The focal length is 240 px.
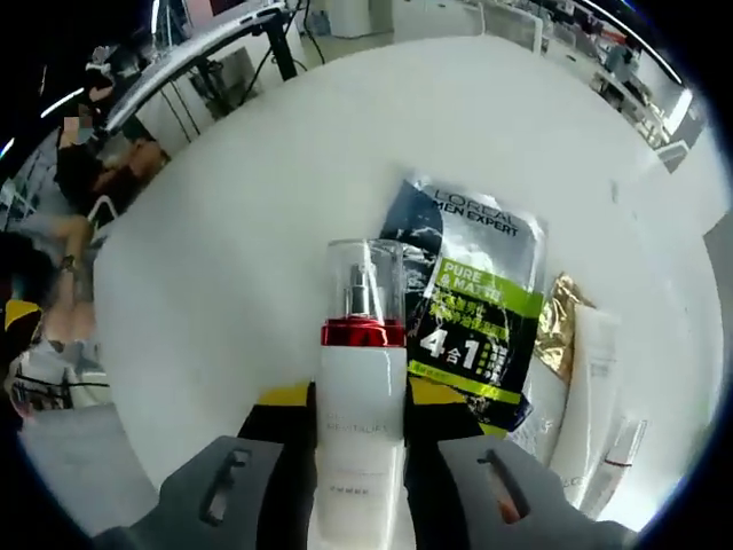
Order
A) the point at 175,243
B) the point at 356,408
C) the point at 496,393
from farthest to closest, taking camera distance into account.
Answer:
the point at 175,243 > the point at 496,393 > the point at 356,408

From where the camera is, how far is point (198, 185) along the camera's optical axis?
0.671 feet

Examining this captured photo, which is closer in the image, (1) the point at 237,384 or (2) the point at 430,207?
(1) the point at 237,384

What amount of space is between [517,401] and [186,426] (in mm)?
238

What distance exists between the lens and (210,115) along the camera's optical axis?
102.0cm

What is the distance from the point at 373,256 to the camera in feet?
0.307

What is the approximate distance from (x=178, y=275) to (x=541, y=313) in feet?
0.938

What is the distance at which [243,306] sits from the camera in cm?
15.3

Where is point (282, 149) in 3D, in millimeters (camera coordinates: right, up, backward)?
(-77, 122, -203)

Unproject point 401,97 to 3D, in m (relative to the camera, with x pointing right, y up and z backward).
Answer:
(0.044, 0.202, -0.219)

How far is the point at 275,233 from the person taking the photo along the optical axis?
0.557ft

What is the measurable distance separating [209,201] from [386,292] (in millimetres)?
202

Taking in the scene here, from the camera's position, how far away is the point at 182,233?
0.184 metres

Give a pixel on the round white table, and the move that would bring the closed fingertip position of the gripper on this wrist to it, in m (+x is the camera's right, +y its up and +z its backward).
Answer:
(229,229), offset (-0.121, 0.093, -0.049)

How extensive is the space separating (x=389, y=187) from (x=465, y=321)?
11.0 centimetres

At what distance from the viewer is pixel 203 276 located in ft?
0.542

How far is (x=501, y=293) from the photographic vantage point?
5.37 inches

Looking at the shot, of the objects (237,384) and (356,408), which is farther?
(237,384)
